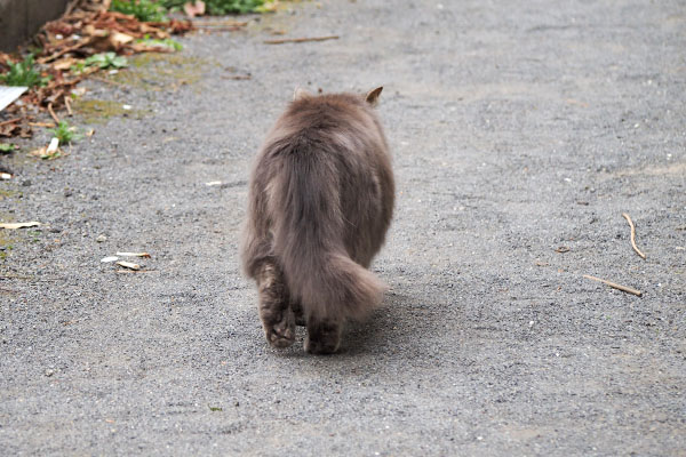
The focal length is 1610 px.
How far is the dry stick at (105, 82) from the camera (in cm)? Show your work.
Edges: (91, 78), (124, 86)
True size ≈ 35.8 cm
Size in pixels = √((124 − 91)² + (86 − 78)²) = 34 px
Distance from the camera = focal length × true size / size in pixels = 1610 × 35.8 / 34 = 1695.2 cm
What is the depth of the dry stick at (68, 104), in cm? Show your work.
Edges: (66, 95), (69, 115)
True size ≈ 18.8 cm
Size in pixels = √((69 − 66)² + (115 − 95)²) = 20 px
Distance from the camera = focal length × true size / size in pixels = 1610 × 18.8 / 20 = 1513.4 cm
